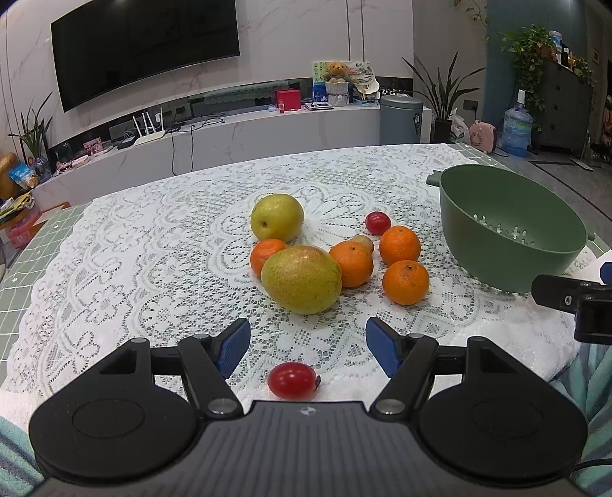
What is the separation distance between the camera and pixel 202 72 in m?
1.378

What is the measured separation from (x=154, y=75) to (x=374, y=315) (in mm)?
1775

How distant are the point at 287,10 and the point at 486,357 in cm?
191.4

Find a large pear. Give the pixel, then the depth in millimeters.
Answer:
(302, 279), 224 millimeters

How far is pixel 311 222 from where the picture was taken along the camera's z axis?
1.246 ft

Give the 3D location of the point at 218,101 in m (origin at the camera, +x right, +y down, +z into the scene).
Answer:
(-0.563, -0.969, 1.556)

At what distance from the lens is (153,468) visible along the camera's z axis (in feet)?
0.120

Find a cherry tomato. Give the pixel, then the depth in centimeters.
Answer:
(378, 223), 33.6 centimeters

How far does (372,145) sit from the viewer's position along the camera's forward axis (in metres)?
1.647

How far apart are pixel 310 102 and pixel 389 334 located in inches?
71.26

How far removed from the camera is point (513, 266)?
21.0 centimetres

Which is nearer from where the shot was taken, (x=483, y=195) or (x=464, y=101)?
(x=483, y=195)

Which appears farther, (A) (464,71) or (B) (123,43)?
(A) (464,71)

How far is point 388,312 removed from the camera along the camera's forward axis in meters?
0.255

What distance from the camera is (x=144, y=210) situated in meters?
0.455

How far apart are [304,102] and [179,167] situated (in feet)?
2.835

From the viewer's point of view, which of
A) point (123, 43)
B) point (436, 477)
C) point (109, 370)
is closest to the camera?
point (436, 477)

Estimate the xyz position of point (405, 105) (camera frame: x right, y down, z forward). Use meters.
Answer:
(0.520, -0.804, 1.319)

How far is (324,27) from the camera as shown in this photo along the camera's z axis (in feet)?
4.451

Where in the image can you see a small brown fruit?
(363, 242)
